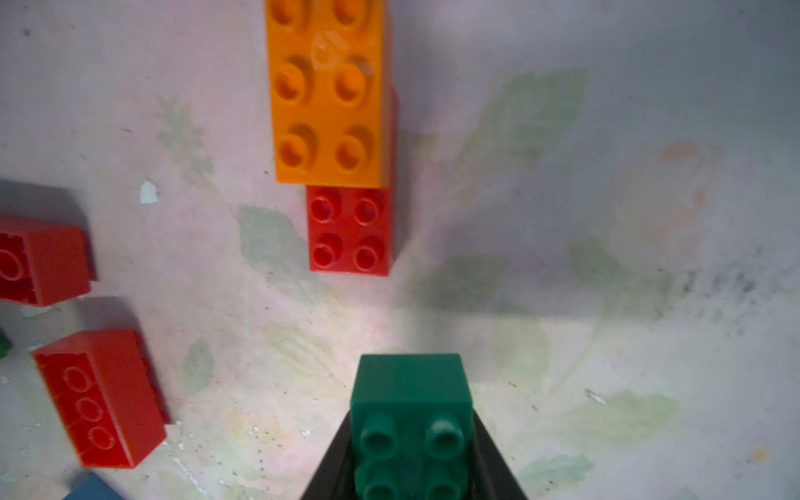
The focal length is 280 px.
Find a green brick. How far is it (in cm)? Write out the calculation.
Pixel: (412, 400)
Opposite edges: (351, 427), (472, 427)
Apparent size = 472 - 351 = 121 px
Physical size: about 3.2 cm
Depth = focal length * physical size / apparent size = 280 * 3.2 / 121 = 7.4 cm
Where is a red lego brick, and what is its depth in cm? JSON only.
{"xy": [93, 367], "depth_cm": 13.1}
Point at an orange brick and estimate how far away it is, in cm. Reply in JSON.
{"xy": [329, 38], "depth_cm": 7.6}
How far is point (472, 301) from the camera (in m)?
0.13
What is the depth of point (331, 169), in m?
0.09
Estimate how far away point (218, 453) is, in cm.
16.7
